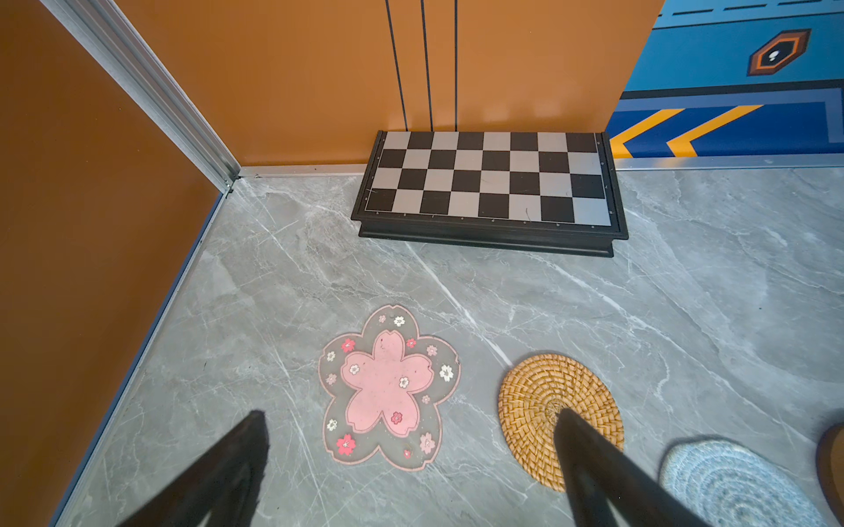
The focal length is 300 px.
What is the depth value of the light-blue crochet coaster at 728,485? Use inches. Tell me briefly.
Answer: Estimated at 9.4 in.
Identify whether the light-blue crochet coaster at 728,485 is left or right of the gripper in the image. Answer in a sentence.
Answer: The answer is right.
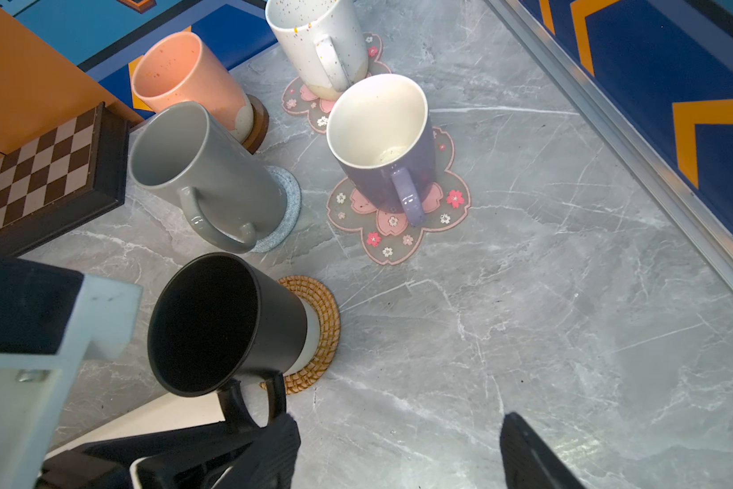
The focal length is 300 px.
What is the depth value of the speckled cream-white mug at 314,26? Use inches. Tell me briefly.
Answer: Estimated at 11.5 in.
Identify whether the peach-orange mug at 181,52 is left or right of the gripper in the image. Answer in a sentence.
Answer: The answer is left.
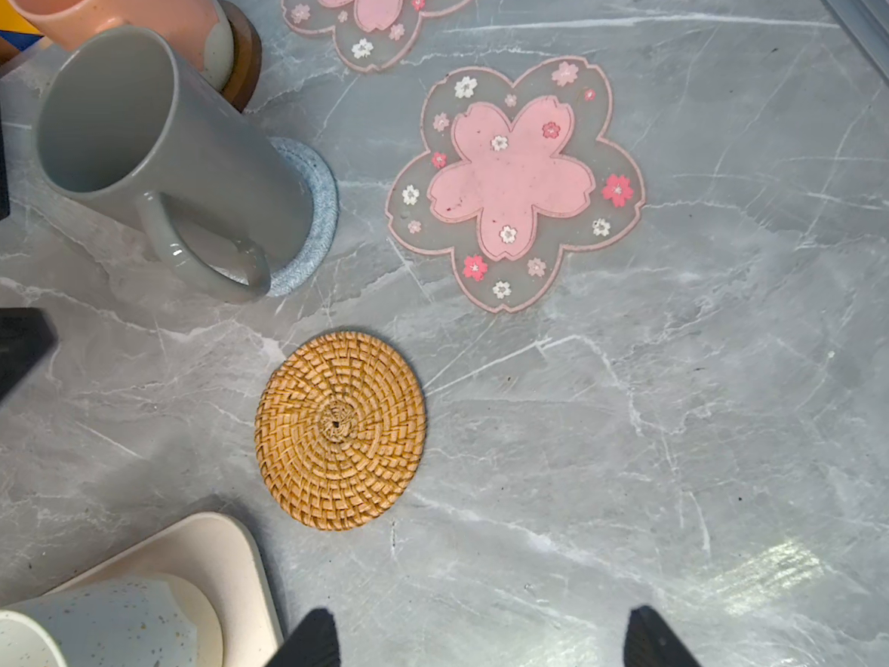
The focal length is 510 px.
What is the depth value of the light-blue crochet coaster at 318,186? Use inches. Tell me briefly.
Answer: Estimated at 13.1 in.
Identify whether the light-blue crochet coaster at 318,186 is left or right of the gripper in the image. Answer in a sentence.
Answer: The answer is left.
